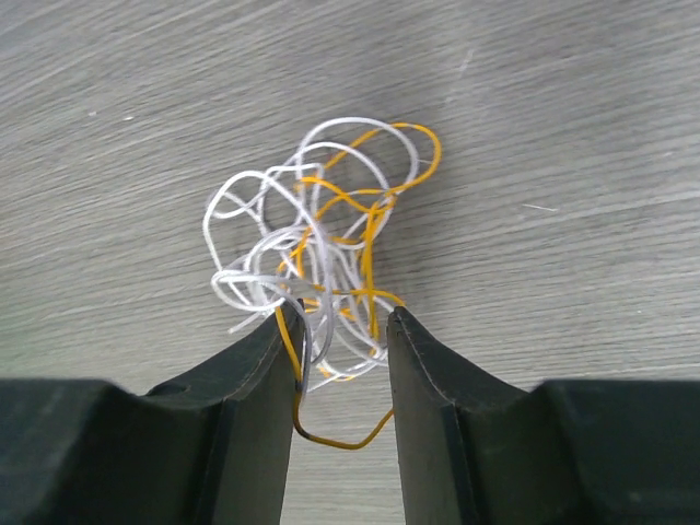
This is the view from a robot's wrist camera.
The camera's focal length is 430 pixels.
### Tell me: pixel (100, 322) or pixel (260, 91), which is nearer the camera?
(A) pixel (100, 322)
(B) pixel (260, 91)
B

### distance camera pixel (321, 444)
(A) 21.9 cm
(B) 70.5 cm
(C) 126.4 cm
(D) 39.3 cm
A

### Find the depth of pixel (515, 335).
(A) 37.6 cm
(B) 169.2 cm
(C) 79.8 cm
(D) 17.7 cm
D

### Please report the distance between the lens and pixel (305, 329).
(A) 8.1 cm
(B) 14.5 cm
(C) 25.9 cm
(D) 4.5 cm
B

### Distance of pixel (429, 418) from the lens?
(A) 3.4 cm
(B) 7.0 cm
B

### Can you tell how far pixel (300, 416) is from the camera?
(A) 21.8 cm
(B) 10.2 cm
A

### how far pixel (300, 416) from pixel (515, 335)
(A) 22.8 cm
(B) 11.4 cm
B

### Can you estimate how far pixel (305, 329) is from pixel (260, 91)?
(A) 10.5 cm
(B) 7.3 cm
A

